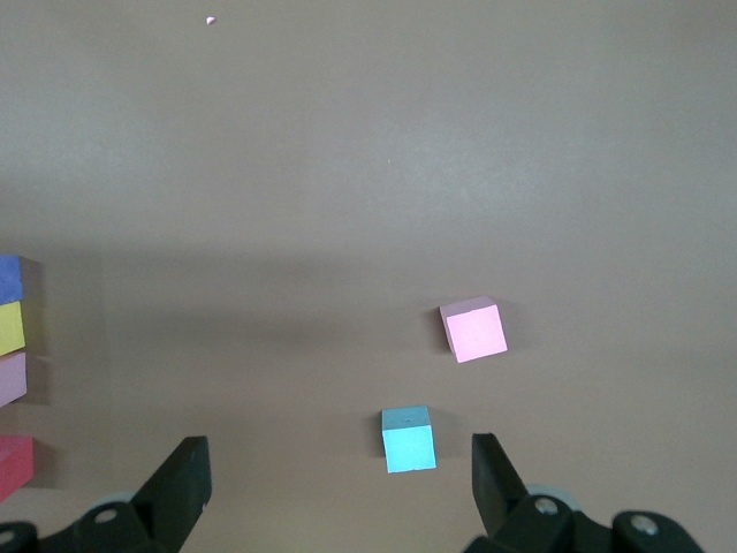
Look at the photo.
Input: width of the light blue cube at (x=405, y=425)? Reply in plain English.
Output: Probably around 2.5 in.
Input: Guess how far the light blue cube at (x=405, y=425) is from the lens. Reply in plain English.
Output: Somewhere near 22.2 in.
Input: Camera-to-yellow block range? Reply in plain English.
Output: 22.5 in from the camera.
